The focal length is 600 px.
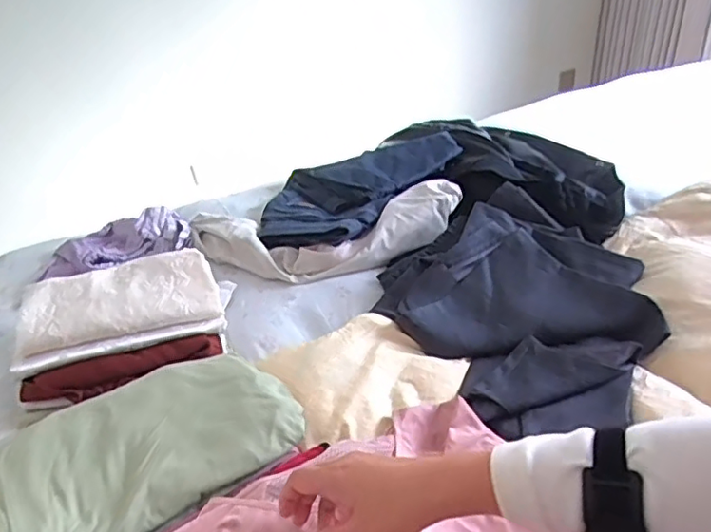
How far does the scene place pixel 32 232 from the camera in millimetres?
2286

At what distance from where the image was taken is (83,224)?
7.704 ft

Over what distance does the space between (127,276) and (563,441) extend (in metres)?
0.636

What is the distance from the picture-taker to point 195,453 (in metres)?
0.613

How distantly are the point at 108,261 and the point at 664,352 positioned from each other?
0.846m

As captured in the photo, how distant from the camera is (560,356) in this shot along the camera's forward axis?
740 millimetres

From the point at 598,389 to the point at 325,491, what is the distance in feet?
1.293

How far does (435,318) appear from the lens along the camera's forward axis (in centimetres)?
81.4

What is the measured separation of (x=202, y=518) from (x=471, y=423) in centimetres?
29.9

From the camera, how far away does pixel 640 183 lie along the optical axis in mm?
2160

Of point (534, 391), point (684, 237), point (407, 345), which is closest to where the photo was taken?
point (534, 391)

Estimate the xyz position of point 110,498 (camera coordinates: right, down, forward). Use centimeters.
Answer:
(-23.4, 22.2, 57.6)

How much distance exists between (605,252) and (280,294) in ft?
1.629

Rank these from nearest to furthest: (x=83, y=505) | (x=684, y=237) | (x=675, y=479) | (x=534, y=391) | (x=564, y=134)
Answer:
1. (x=675, y=479)
2. (x=83, y=505)
3. (x=534, y=391)
4. (x=684, y=237)
5. (x=564, y=134)

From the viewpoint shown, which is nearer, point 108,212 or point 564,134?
point 564,134

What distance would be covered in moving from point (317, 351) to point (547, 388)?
0.283 meters

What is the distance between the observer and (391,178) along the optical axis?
3.751ft

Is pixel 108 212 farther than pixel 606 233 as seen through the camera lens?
Yes

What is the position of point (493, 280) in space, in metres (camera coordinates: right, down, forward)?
(0.199, 0.021, 0.870)

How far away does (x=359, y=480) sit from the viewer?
17.73 inches

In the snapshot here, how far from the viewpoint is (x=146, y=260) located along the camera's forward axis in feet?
2.819

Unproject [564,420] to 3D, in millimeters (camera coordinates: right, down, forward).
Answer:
(238, 176, 689)
